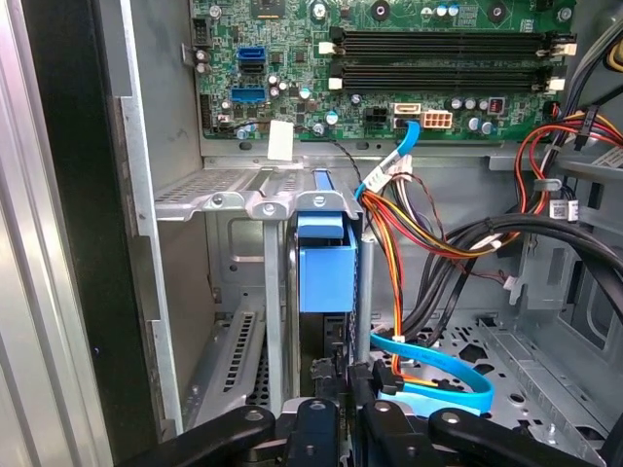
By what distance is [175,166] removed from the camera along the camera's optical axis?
0.226 m

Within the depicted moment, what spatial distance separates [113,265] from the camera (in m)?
0.128

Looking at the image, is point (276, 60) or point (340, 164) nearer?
point (276, 60)

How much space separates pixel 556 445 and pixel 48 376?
15.69 inches

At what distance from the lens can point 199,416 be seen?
0.199 meters

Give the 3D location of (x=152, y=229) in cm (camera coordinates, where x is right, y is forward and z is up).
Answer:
(-5.4, 13.1, 0.3)

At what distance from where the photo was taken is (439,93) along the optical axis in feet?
0.854

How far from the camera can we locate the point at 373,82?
0.255 m

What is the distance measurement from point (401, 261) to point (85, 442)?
1.143 ft

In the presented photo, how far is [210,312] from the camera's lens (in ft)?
0.957

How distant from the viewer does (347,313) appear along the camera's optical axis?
15.7 centimetres

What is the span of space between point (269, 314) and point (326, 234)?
44 millimetres

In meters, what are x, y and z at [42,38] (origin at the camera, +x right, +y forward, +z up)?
(-0.076, 0.108, 0.056)

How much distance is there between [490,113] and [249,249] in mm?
202

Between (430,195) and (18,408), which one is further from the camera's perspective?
(18,408)

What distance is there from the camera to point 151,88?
0.190 meters

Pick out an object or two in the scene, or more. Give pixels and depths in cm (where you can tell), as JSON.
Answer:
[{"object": "green motherboard", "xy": [388, 58], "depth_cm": 25.3}, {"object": "disk", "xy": [326, 262], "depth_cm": 14.7}, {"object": "flat blue data cable", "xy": [438, 363]}]

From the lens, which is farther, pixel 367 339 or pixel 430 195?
pixel 430 195
